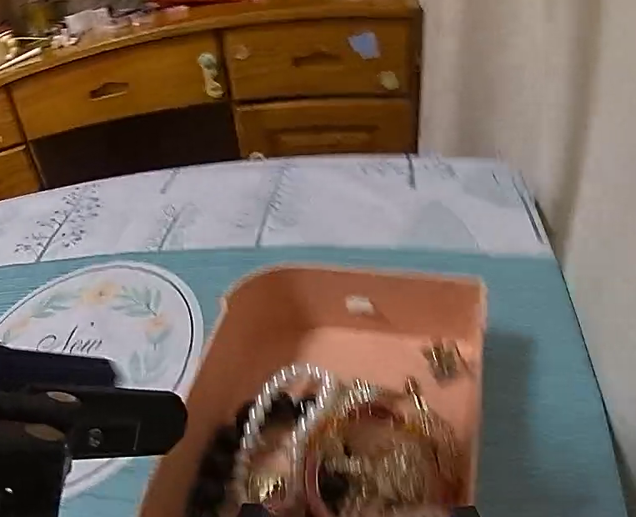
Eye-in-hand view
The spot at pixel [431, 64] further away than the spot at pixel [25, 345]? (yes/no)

yes

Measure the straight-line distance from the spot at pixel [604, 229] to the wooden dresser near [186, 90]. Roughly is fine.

About 90cm apart.

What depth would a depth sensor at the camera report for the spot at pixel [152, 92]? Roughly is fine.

I'd estimate 100cm.

